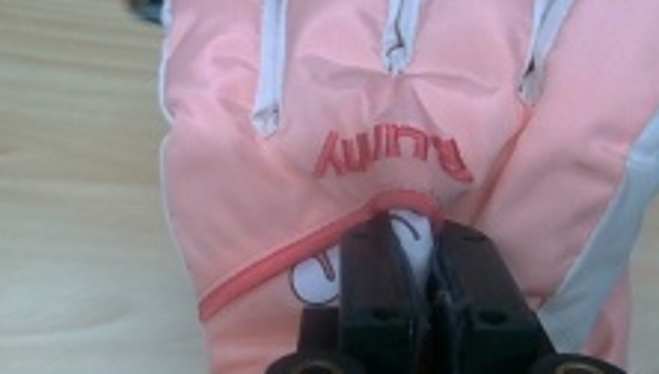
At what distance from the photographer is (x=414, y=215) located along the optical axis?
0.106m

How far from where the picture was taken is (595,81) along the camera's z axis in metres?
0.110

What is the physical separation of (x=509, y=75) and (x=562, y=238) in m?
0.031

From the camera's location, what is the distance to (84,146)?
26.3cm

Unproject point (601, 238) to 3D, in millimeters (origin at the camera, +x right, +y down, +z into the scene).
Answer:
(46, 9, 107)

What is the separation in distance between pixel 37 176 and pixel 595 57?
21.5 cm

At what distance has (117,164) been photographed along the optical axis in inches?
10.16

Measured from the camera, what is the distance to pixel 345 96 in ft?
0.372

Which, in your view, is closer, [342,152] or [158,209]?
[342,152]

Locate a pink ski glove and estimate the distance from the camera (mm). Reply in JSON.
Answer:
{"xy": [417, 114], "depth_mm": 113}

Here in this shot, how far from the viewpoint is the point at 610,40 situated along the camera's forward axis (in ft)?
0.365

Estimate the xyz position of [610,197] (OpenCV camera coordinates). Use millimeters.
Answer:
(46, 2, 106)

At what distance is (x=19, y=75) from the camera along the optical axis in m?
0.287

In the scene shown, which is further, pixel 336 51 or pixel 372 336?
pixel 336 51

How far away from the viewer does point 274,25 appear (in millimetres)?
131

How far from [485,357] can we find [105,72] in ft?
0.830

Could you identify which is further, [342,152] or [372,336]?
[342,152]

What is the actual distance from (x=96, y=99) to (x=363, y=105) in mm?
197
